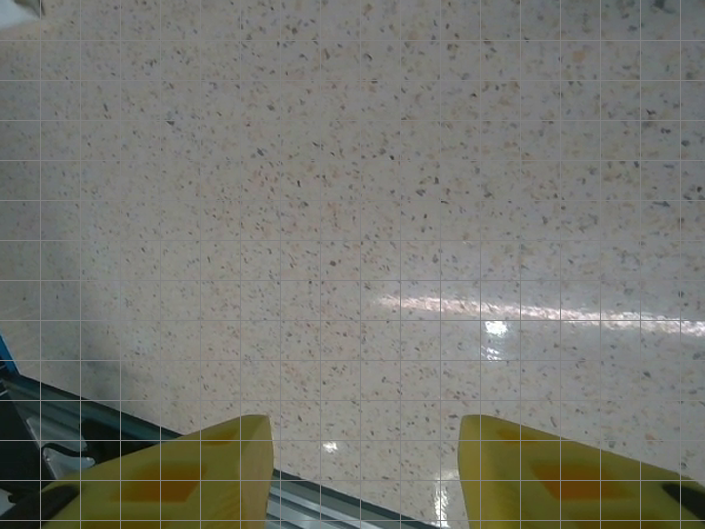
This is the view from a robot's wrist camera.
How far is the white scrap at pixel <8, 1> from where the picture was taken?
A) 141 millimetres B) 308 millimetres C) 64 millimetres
B) 308 millimetres

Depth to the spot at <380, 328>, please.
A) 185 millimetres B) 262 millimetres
B) 262 millimetres

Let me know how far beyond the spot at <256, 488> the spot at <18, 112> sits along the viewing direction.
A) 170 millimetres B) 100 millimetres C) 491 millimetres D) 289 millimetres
D) 289 millimetres

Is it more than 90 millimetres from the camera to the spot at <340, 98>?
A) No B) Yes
B) Yes

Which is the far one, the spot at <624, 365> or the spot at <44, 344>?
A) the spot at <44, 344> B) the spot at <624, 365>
A) the spot at <44, 344>

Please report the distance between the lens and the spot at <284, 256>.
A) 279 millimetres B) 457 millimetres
A) 279 millimetres

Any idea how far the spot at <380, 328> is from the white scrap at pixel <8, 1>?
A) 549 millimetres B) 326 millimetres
B) 326 millimetres

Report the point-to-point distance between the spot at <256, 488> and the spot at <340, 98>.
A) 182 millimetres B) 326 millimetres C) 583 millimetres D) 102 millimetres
A) 182 millimetres

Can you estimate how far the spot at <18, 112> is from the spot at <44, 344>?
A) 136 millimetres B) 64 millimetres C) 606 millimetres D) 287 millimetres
D) 287 millimetres

